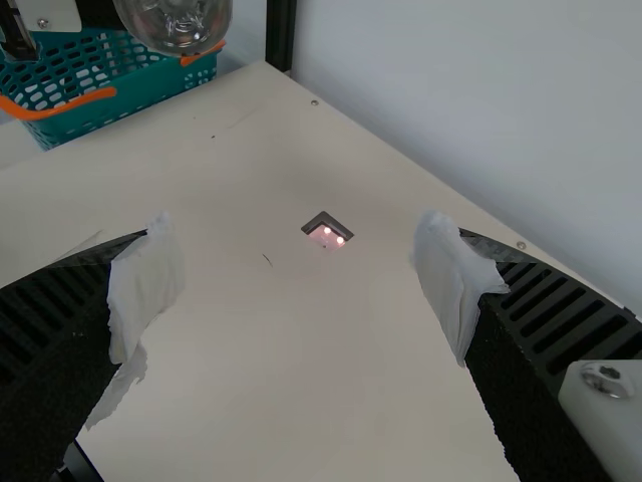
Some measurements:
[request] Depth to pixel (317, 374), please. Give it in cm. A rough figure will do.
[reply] It's 46 centimeters away.
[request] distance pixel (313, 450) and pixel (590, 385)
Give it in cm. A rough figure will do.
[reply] Roughly 41 centimeters.
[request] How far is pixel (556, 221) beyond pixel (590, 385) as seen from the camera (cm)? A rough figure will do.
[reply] Roughly 55 centimeters farther from the camera.
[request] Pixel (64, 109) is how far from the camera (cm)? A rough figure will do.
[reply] I'd estimate 58 centimeters.
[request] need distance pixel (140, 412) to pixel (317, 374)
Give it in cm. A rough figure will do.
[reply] I get 19 centimeters.
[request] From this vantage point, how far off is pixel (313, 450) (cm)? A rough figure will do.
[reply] I'd say 41 centimeters.
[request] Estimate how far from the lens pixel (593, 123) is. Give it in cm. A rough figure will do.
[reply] Approximately 51 centimeters.
